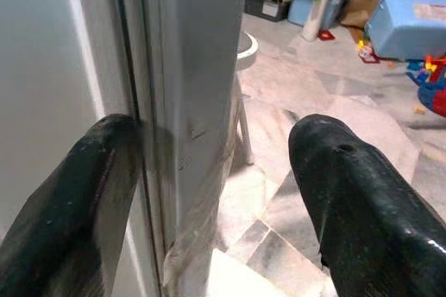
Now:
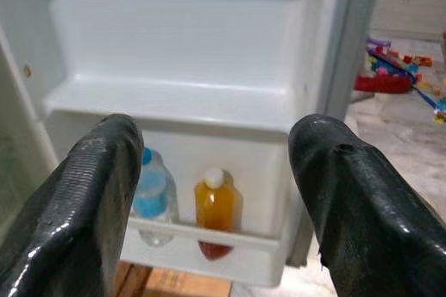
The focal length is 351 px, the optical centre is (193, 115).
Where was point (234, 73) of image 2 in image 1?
hidden
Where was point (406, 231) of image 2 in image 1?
on the gripper
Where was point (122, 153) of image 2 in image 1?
on the gripper
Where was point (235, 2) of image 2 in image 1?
out of view
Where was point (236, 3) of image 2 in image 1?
out of view
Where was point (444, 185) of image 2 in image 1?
out of view
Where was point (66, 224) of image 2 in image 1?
on the gripper
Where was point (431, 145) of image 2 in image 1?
out of view
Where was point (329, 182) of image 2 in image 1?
on the gripper
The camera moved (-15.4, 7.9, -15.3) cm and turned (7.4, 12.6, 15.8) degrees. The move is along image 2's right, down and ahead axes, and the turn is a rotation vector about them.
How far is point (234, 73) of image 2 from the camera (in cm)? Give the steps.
Match in image 1: hidden, so can't triangulate
Depth by eye ≈ 43.6 cm
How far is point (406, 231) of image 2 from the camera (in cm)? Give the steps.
Match in image 1: it moves with the camera, so can't triangulate
Depth by eye ≈ 5.8 cm
